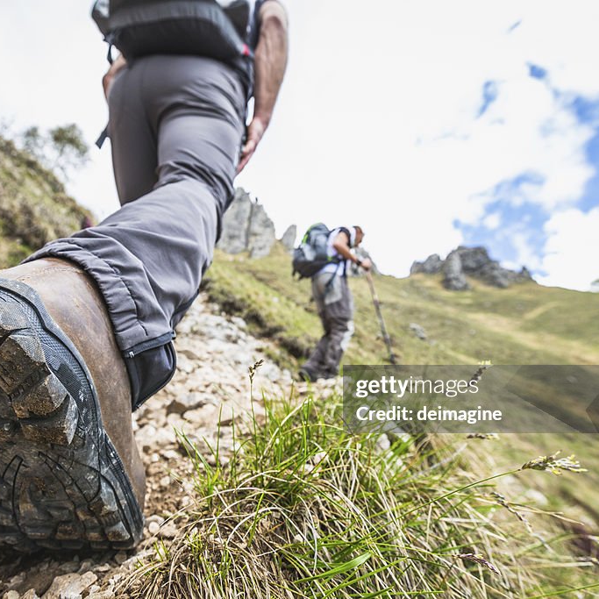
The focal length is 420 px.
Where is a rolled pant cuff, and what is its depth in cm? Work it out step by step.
Pixel: (126, 312)
Opposite edges: (70, 240), (167, 382)
Apparent span = sqrt((167 - 70)**2 + (382 - 240)**2) = 172 px
Real span ~ 18.2 cm
Depth = focal length * real span / apparent span = 420 * 18.2 / 172 = 44.4 cm
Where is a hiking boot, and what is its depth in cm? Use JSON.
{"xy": [33, 403], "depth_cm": 35.4}
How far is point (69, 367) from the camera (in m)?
0.373
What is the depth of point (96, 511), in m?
0.423
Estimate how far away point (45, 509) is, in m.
0.427
